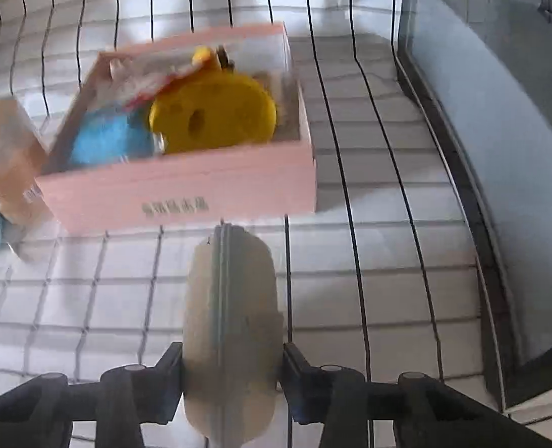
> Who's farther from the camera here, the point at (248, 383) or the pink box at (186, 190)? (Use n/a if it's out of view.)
the pink box at (186, 190)
